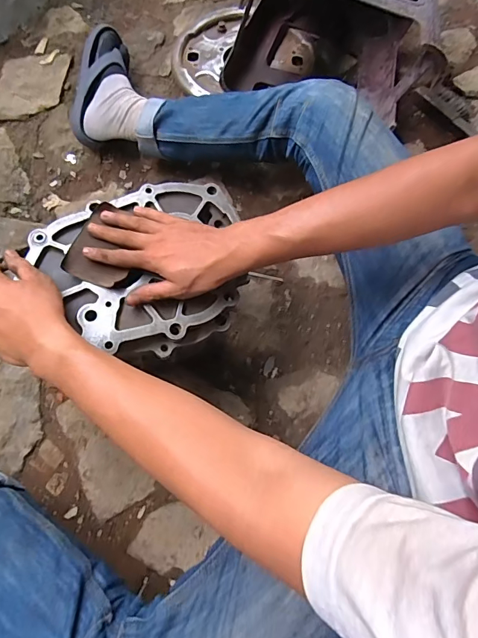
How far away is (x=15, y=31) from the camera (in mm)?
818

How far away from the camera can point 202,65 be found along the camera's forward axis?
2.651 ft

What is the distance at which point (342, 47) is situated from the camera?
0.844m

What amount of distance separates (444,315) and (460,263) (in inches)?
4.63

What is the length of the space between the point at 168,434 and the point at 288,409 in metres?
0.391

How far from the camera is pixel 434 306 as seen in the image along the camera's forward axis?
0.425 m

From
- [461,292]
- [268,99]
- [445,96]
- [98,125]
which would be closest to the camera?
[461,292]

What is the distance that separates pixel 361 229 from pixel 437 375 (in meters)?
0.142

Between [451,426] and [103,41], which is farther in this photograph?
[103,41]

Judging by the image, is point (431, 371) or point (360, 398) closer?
point (431, 371)

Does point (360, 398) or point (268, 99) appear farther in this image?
point (268, 99)

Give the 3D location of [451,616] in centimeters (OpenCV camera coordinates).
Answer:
(8.4, 11.6, 19.3)

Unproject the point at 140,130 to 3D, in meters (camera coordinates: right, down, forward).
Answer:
(-0.174, -0.335, 0.685)

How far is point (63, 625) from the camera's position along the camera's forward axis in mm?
444

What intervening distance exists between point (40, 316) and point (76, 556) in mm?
276

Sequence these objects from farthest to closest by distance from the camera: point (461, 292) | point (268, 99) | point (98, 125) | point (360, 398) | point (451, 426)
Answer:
1. point (98, 125)
2. point (268, 99)
3. point (360, 398)
4. point (461, 292)
5. point (451, 426)

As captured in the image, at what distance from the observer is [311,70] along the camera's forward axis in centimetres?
82.1

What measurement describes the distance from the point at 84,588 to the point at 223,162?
0.658 m

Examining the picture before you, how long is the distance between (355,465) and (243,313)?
340 mm

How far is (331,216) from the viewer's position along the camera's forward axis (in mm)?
390

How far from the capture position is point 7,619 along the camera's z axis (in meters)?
0.455

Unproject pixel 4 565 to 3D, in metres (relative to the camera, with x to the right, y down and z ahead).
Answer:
(-0.253, 0.257, 0.477)

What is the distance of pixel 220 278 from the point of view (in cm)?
43.3
